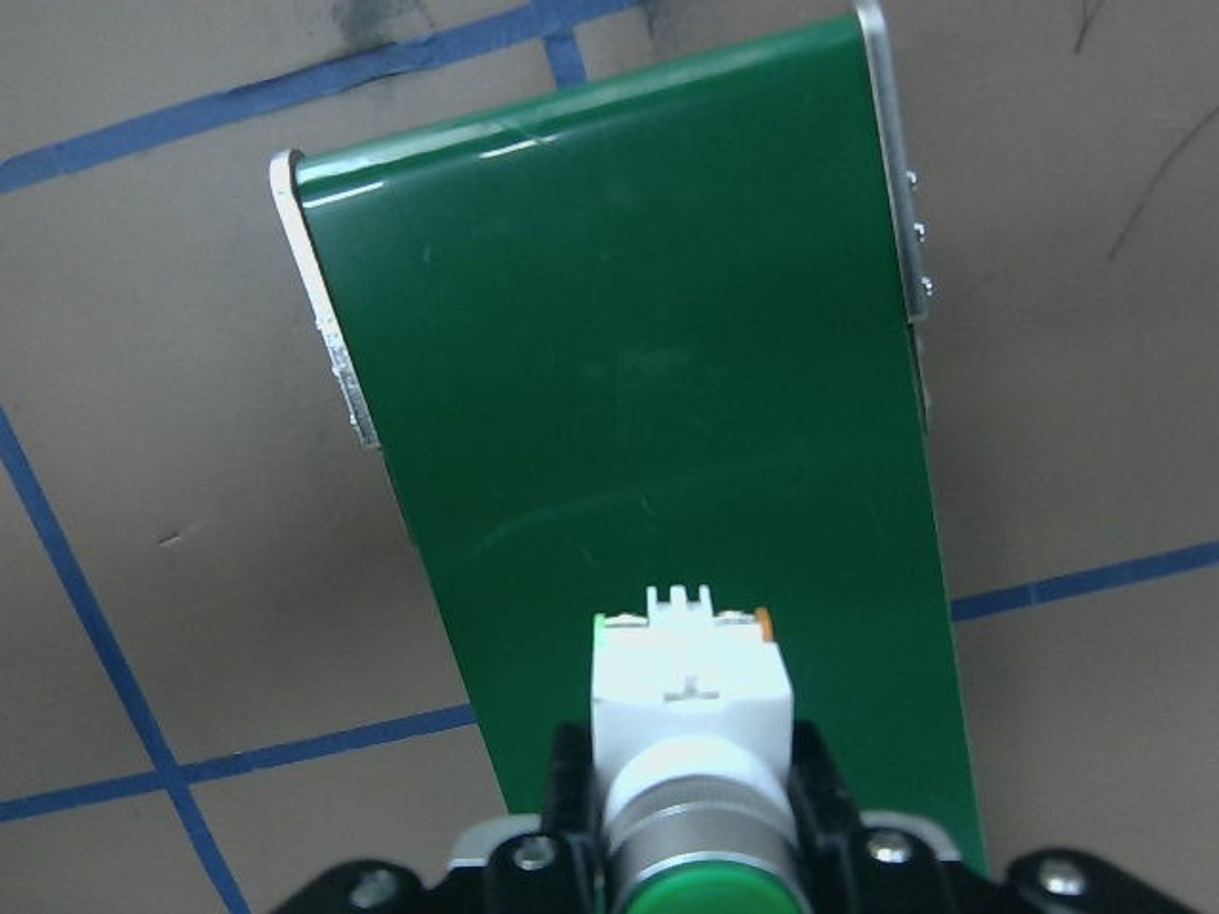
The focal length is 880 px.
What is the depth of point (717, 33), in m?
0.28
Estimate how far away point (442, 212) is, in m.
0.23
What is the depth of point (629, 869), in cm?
11.8
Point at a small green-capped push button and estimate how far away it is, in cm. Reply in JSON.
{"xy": [717, 886], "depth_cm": 11.3}
